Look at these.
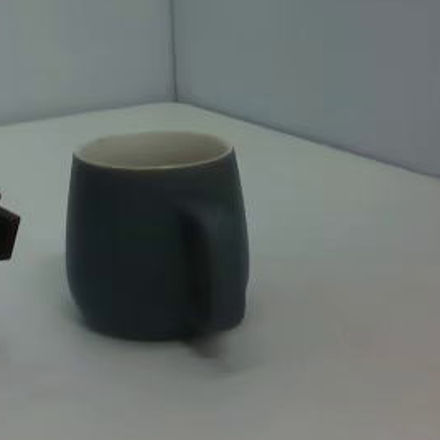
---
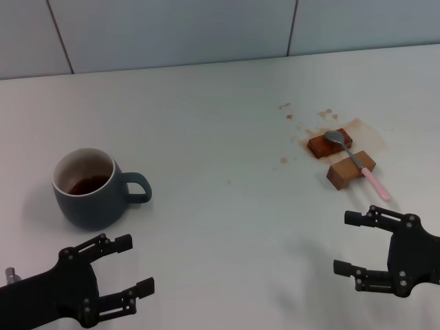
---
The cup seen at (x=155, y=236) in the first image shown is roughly 0.089 meters across.
